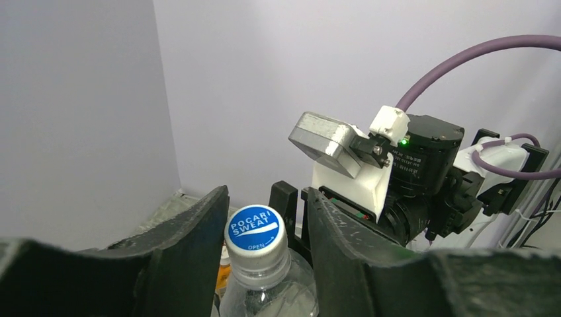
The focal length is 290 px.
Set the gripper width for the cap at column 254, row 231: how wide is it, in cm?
2.7 cm.
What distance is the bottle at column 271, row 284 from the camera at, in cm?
14.0 cm.
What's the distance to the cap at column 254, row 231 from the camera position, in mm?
134 mm.
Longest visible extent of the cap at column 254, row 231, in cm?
3.9 cm.
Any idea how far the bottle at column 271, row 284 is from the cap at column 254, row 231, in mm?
29 mm.
